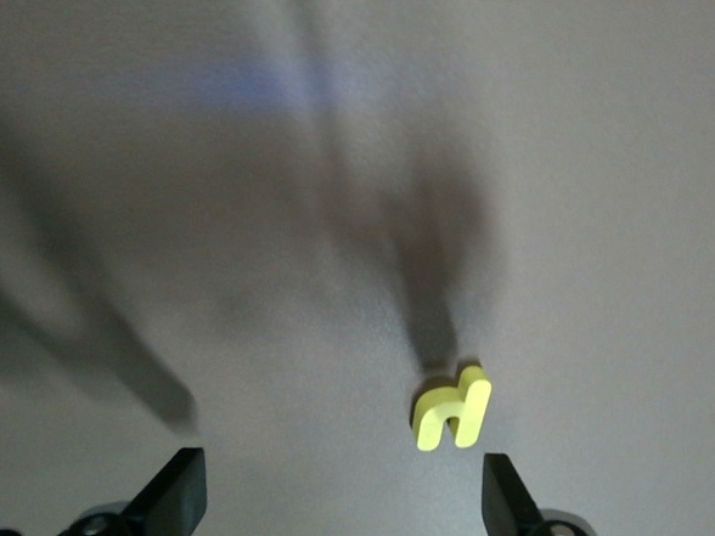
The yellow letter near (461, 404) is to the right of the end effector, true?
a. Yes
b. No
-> a.
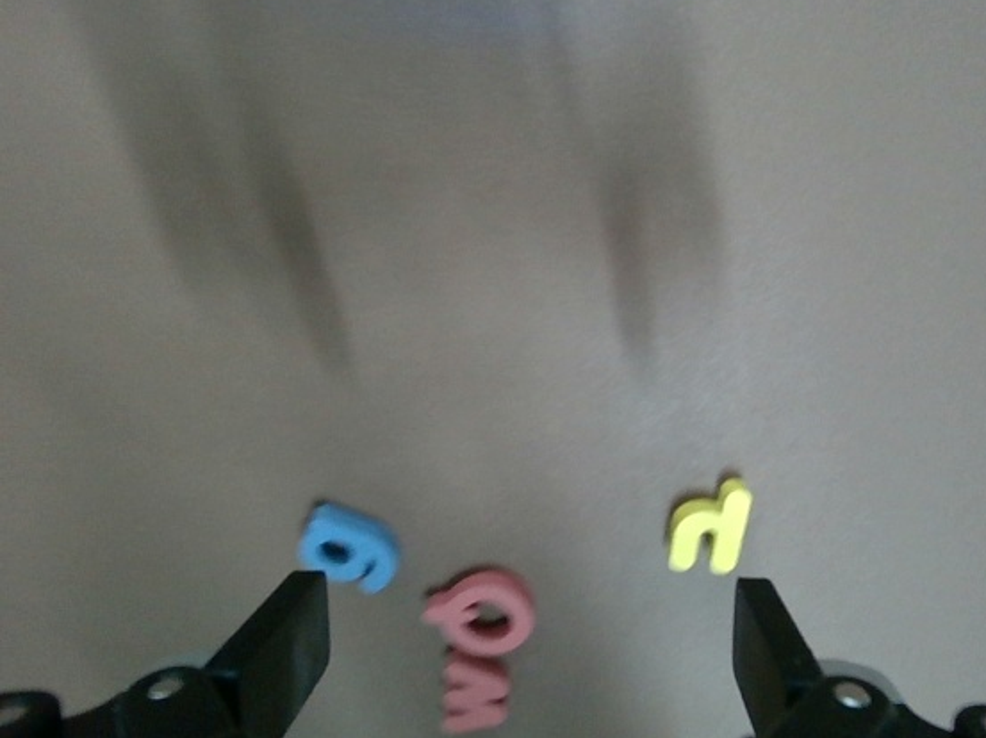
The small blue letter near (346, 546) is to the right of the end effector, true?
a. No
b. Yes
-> a.
